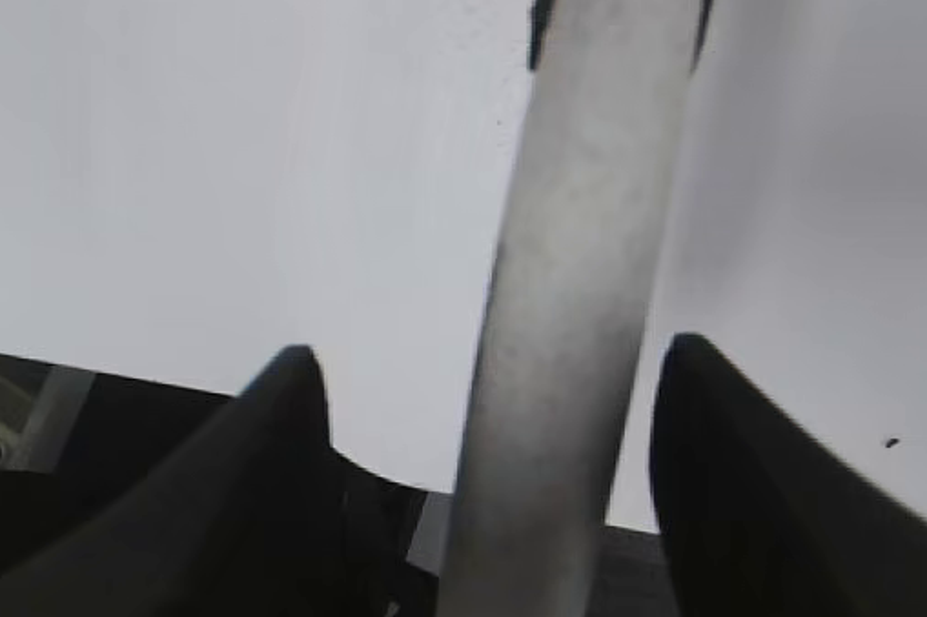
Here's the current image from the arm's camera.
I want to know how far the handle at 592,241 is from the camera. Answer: 8.7 cm
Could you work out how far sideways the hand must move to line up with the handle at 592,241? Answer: right 0.9 cm
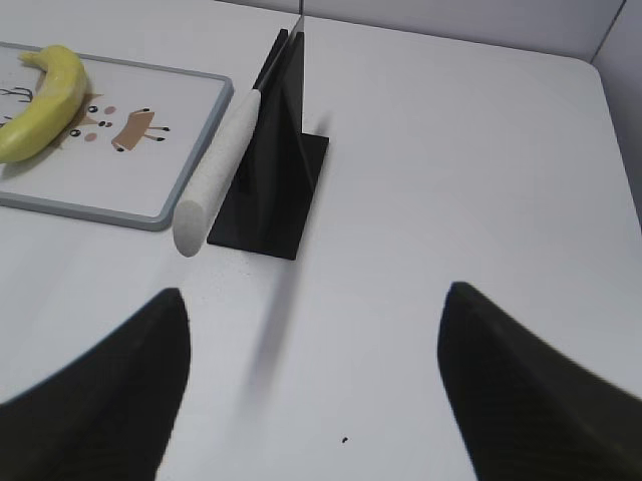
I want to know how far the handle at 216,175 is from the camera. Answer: 26.8 cm
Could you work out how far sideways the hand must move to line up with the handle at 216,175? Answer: left 5.3 cm
